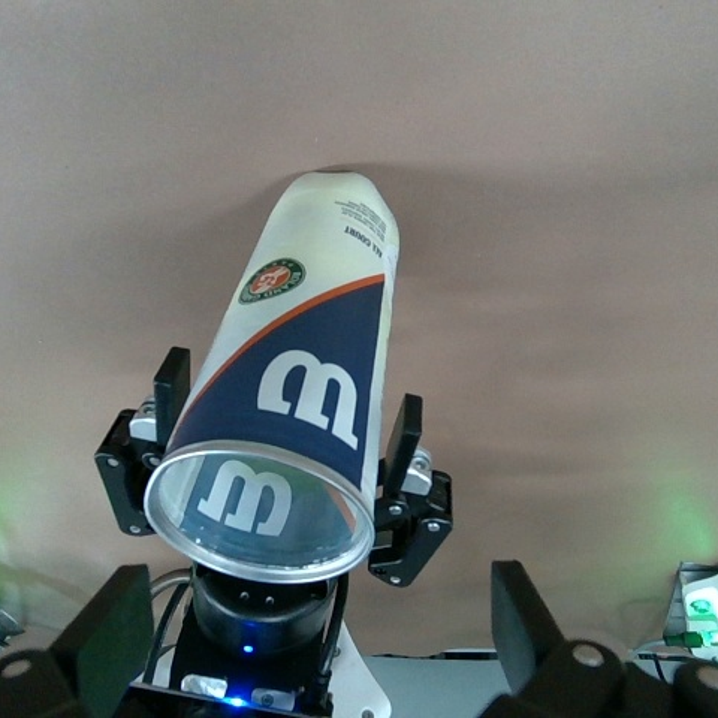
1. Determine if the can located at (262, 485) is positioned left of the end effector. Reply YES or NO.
YES
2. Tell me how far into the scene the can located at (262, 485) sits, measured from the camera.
Approx. 0.204 m
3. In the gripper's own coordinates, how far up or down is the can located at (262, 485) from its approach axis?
0.011 m up
